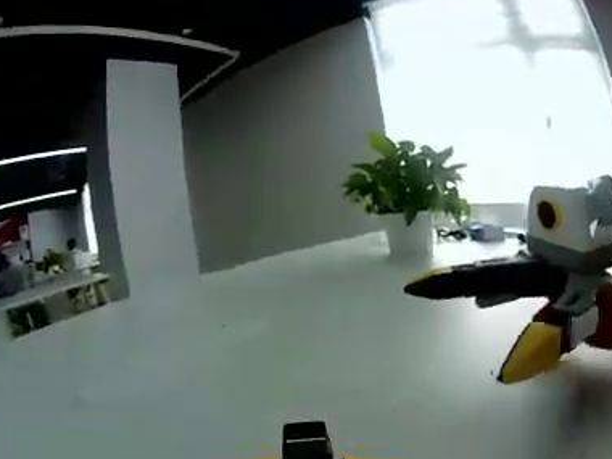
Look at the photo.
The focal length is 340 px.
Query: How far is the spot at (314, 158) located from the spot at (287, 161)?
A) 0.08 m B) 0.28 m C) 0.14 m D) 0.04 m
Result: B
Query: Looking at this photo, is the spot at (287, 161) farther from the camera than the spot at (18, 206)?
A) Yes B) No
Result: B
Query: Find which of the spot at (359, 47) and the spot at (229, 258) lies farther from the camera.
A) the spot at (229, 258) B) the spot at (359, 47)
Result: A
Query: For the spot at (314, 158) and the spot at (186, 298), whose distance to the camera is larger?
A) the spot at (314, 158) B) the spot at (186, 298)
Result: A
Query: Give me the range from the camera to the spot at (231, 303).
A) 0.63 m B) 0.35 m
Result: A
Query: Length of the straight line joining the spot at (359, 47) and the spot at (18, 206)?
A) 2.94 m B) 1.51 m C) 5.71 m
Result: C
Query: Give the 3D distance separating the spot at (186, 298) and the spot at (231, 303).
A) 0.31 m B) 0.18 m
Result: B
